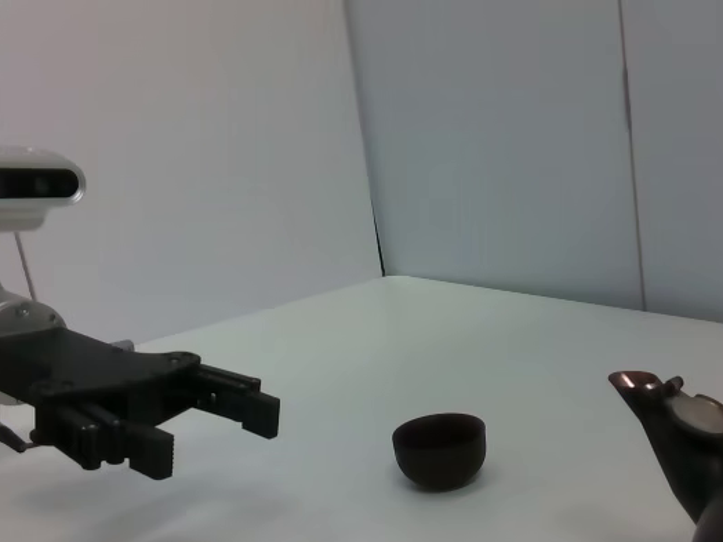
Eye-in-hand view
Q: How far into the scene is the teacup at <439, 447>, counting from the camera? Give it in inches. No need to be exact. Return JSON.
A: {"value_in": 19}
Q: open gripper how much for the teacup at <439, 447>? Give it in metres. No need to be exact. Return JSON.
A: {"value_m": 0.05}
